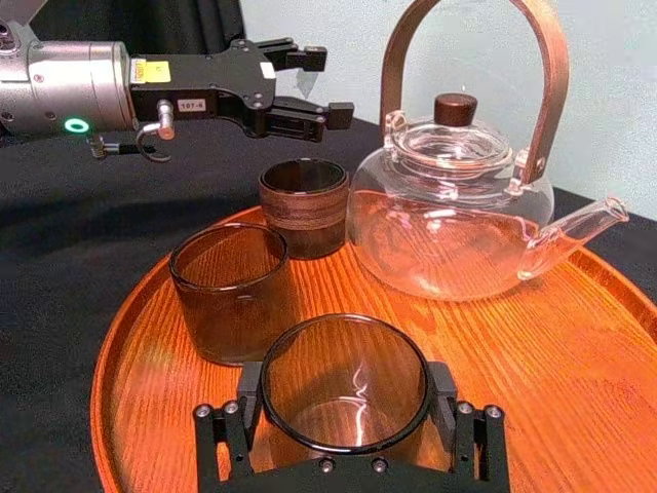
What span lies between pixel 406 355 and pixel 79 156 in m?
0.564

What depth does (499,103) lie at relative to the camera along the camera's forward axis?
1.494 ft

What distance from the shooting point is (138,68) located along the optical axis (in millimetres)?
272

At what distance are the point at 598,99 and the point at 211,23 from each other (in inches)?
29.71

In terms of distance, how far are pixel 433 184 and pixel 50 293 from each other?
28.8 centimetres

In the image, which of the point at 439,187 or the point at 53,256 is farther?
the point at 53,256

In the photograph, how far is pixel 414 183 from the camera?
0.837 feet

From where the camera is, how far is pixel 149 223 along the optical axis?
387mm

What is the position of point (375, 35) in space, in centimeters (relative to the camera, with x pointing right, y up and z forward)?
(6.3, 30.9, 57.1)

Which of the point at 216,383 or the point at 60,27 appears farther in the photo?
the point at 60,27

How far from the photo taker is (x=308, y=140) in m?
0.285

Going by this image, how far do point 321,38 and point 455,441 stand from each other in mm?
675

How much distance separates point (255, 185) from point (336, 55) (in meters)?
0.329

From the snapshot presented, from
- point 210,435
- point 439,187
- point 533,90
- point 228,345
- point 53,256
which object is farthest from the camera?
point 533,90

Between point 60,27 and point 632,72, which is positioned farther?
point 60,27

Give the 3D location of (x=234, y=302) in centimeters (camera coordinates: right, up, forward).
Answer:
(-4.9, -2.5, 20.6)

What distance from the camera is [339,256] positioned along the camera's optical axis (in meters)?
0.325

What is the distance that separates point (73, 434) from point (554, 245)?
282 millimetres

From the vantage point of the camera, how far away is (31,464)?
0.191 m

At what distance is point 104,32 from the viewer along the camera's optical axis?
778mm

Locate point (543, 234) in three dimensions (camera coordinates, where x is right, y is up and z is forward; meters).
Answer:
(0.125, 0.011, 0.237)

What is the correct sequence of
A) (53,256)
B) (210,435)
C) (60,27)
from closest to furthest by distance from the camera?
(210,435)
(53,256)
(60,27)

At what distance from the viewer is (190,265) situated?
0.795 feet
